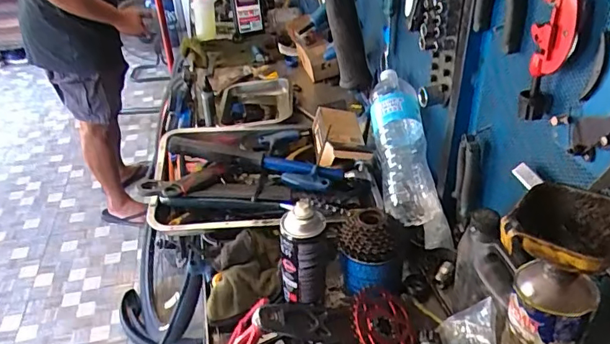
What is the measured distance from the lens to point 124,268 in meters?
2.155

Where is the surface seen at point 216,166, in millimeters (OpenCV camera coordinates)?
(-161, -10, 904)

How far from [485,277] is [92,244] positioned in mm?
2048

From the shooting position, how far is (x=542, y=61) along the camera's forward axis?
0.533 meters

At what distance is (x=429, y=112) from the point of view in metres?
0.868

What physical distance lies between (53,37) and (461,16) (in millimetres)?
1522

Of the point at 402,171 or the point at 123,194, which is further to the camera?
the point at 123,194

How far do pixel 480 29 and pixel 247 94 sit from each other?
835 mm

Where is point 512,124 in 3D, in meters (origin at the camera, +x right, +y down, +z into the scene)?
(0.277, -0.063, 0.669)

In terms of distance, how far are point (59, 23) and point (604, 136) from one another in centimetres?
173.0

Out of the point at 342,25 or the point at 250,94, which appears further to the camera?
the point at 250,94

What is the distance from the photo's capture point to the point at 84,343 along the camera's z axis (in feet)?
5.986

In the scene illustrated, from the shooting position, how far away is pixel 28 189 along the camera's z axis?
2527 mm

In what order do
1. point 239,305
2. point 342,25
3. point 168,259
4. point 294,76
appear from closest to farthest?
point 342,25 < point 239,305 < point 294,76 < point 168,259

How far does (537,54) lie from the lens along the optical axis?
1.753 feet

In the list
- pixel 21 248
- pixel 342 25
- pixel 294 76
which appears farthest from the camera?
pixel 21 248

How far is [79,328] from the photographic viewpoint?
187.9 cm

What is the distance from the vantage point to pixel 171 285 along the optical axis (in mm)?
2003

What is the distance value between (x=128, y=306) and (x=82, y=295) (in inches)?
8.93

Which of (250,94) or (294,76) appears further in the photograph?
(294,76)

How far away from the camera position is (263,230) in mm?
831

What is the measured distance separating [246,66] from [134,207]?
1.119 meters

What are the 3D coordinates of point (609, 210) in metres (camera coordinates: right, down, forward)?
(0.278, 0.035, 0.456)
